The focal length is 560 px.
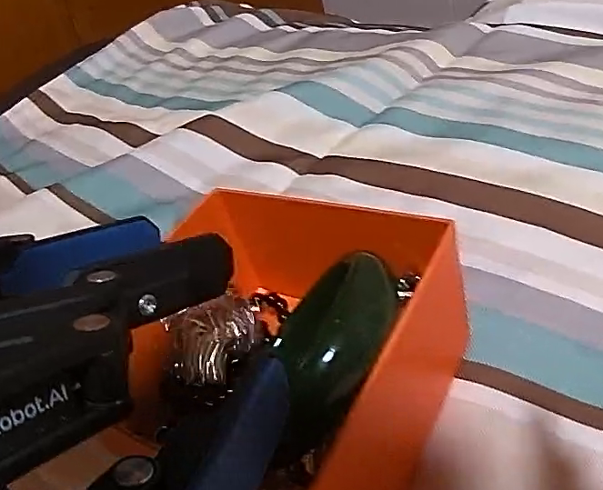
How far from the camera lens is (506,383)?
17.6cm

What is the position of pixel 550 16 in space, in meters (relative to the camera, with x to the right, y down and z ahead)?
(0.203, -0.196, 0.411)

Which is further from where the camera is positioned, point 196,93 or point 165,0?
point 165,0

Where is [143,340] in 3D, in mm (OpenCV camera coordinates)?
(-58, 33, 193)

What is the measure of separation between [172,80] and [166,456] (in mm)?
452

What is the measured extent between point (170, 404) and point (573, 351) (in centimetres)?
14.3

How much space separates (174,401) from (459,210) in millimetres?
147

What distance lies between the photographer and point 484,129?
11.27 inches

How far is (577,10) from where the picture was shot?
1.341 ft

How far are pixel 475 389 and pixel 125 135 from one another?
0.341 metres

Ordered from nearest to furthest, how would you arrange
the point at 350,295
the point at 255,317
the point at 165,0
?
the point at 350,295 → the point at 255,317 → the point at 165,0

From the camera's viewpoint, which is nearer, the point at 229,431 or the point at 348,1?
the point at 229,431

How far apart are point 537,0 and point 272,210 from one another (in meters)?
0.390

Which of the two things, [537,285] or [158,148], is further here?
[158,148]

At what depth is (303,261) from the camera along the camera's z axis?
213mm

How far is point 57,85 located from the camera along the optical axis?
55.9 centimetres

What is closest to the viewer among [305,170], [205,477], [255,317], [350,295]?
[205,477]

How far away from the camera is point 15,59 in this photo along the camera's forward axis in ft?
3.116

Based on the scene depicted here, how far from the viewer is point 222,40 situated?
0.529 meters

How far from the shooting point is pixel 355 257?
145 mm

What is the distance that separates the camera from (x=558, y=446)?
0.152 meters

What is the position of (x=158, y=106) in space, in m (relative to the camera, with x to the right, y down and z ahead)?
(-0.124, -0.112, 0.453)

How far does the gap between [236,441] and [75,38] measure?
1141 millimetres
